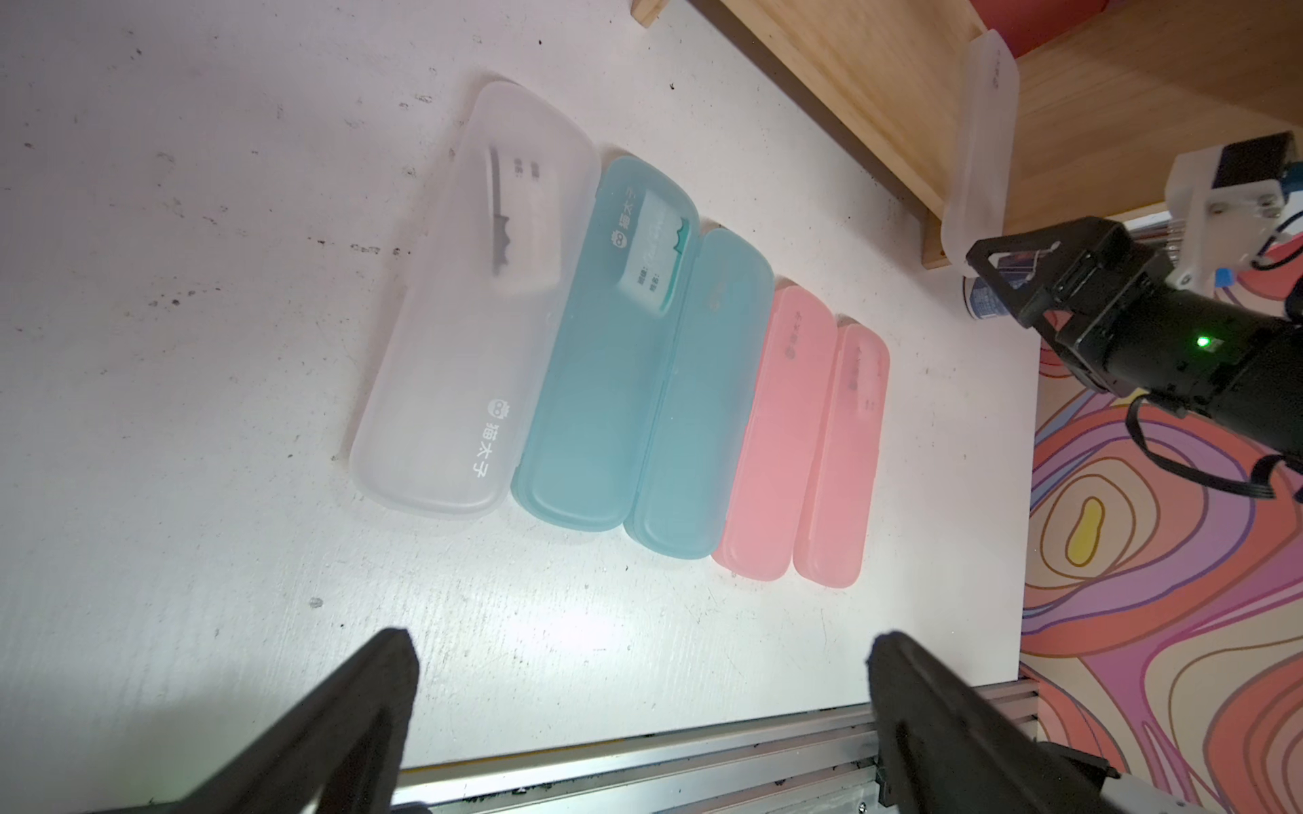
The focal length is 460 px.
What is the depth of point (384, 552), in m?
0.223
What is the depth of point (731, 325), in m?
0.333
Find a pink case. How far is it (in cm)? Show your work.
Pixel: (776, 459)
Edges: (747, 576), (814, 296)
Apparent size = √((814 - 747)² + (576 - 296)²) = 288 px
Real size ≈ 22.3 cm
Distance from the camera = focal length × real size / apparent size = 460 × 22.3 / 288 = 35.6 cm
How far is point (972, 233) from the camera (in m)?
0.398
